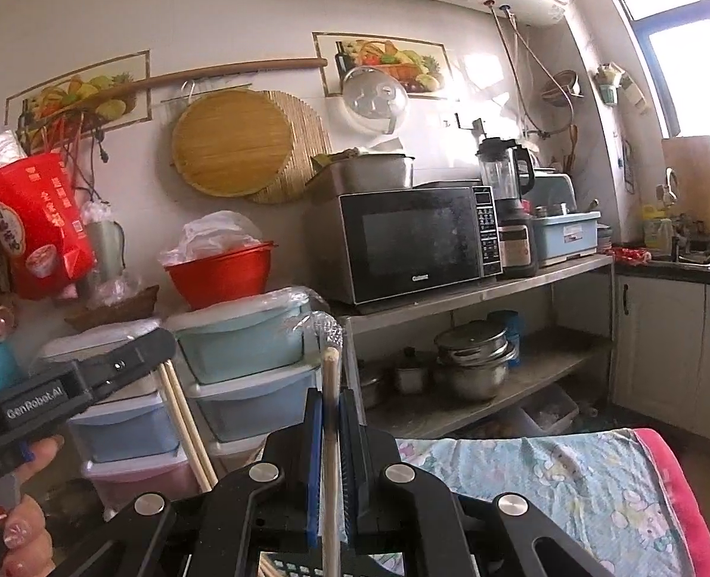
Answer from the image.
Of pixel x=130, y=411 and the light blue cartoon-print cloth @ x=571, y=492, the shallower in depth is the light blue cartoon-print cloth @ x=571, y=492.
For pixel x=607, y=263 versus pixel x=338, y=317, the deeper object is pixel x=607, y=263.
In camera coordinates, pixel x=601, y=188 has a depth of 142.3 cm.
